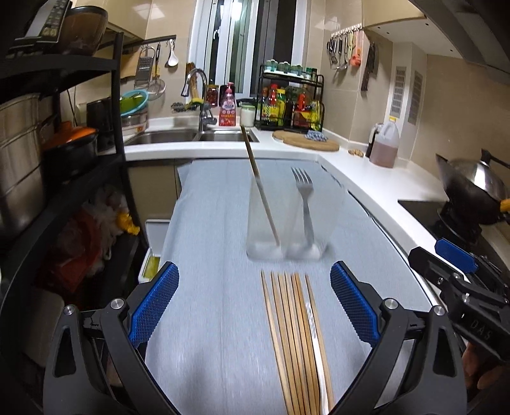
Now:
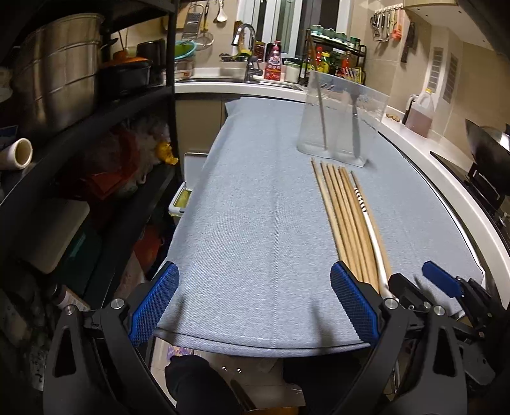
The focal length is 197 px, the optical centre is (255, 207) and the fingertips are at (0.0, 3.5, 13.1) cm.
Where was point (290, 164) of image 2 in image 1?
[238, 286]
